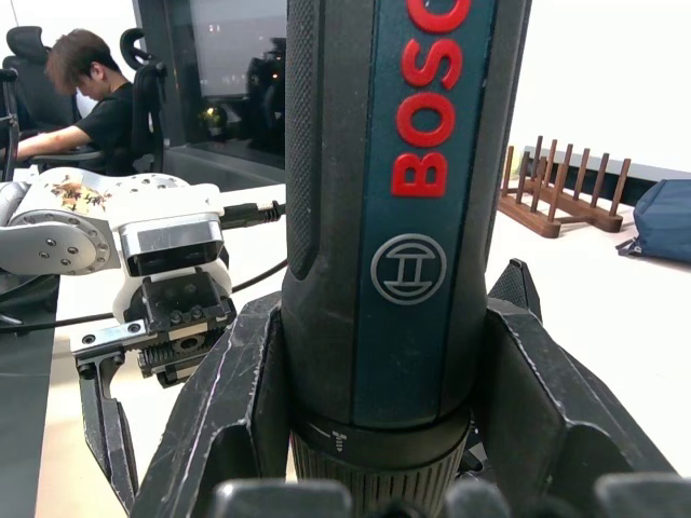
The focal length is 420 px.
- Estimate the distance that separates the point at (x=18, y=189) and the point at (x=308, y=421). Report lengths in cm. Round it. Just the number.
= 28
- What is the distance between the camera and the point at (x=273, y=365), in cm? Round it. Just the number.
= 7
- Need to know if the point at (x=18, y=189) is further from the camera than the point at (x=308, y=421).
= yes
- i need the depth for the point at (x=241, y=343)
Report lengths in cm. Round it. Just the number.
= 7
